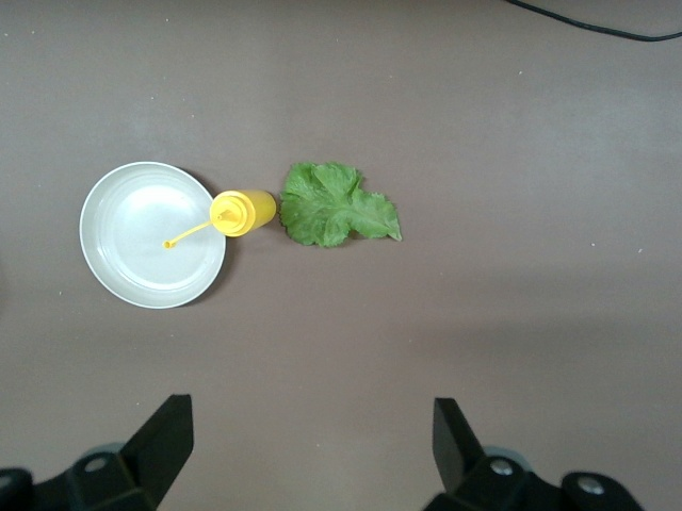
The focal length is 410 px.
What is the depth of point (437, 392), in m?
0.599
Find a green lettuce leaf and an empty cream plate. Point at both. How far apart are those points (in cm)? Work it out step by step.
Green lettuce leaf: pixel (335, 205), depth ≈ 54.9 cm
Empty cream plate: pixel (140, 246), depth ≈ 57.1 cm
Offset across the image ≈ 27.7 cm
Depth offset = 57.1 - 54.9 = 2.2 cm
Total distance = sqrt(offset across the image^2 + depth offset^2) = sqrt(27.7^2 + 2.2^2) = 27.8 cm
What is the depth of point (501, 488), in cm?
9.6
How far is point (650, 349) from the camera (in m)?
0.579
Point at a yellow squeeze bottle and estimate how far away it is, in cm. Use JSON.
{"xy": [244, 212], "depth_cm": 41.7}
